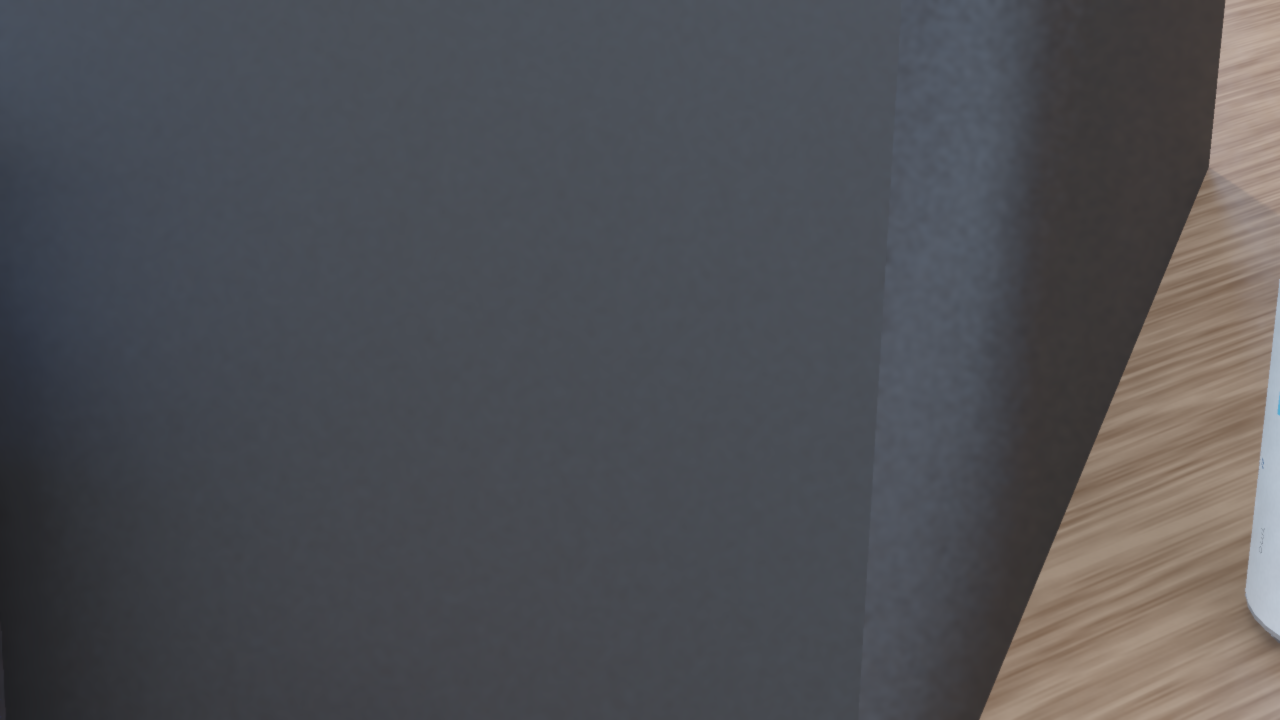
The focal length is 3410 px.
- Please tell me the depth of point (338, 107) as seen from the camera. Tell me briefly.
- Point (338, 107) sits about 45.8cm away.
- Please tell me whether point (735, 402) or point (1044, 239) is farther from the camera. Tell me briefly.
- That would be point (1044, 239).
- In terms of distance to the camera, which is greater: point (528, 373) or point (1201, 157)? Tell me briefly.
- The farther one is point (1201, 157).
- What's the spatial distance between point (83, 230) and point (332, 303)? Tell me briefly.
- approx 3.7cm
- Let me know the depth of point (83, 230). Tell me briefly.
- It's about 47.6cm away.
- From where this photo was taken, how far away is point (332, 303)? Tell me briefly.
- It's 46.9cm away.
